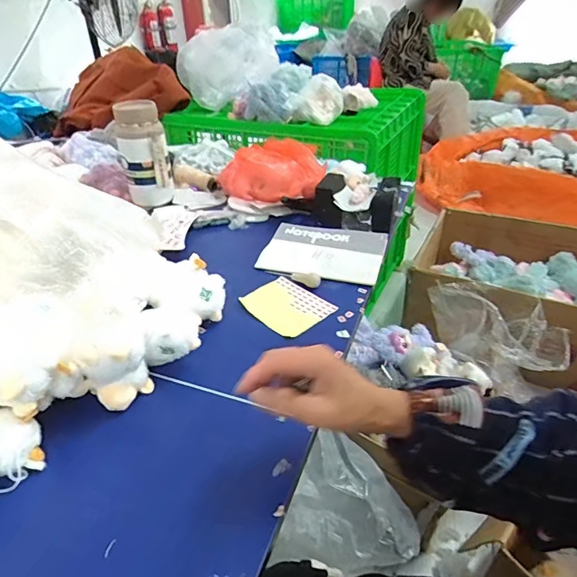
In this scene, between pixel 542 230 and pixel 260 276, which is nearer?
pixel 260 276

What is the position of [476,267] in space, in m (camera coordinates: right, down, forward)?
(0.611, -0.068, 1.389)

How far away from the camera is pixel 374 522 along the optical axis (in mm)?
630

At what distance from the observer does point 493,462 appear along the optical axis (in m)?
0.356

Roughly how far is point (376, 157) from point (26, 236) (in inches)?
34.12

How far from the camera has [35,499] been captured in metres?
0.387

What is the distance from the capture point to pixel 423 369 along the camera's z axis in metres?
0.827

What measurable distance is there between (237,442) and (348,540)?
31.3 centimetres

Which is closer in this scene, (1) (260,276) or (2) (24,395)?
(2) (24,395)

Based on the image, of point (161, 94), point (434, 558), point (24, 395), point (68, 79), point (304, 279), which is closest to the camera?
point (24, 395)

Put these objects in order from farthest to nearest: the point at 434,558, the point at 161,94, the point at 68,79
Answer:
the point at 68,79, the point at 161,94, the point at 434,558

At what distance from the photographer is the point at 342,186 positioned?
2.836ft

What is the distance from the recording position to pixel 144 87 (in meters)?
1.234

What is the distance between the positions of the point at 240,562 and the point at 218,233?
0.576 meters

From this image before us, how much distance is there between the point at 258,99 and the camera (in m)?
1.077

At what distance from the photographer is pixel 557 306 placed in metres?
1.018

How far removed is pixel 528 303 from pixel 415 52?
202.5 centimetres

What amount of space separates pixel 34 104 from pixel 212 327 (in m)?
2.177

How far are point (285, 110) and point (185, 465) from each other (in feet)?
3.005

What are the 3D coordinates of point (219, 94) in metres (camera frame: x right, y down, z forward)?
(-0.198, -0.559, 1.231)

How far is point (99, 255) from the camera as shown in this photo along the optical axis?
459mm

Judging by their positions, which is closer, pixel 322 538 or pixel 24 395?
pixel 24 395

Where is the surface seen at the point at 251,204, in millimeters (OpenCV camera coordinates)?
(-75, -171, 871)
